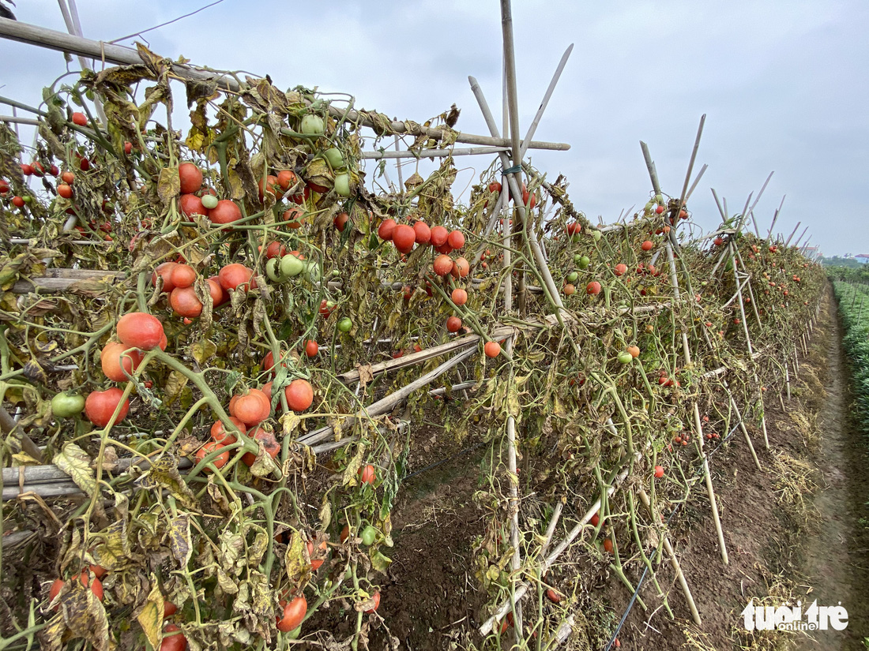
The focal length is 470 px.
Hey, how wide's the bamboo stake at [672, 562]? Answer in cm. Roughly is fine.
My estimate is 3 centimetres.
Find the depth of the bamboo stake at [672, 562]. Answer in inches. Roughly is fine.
Approximately 74 inches.
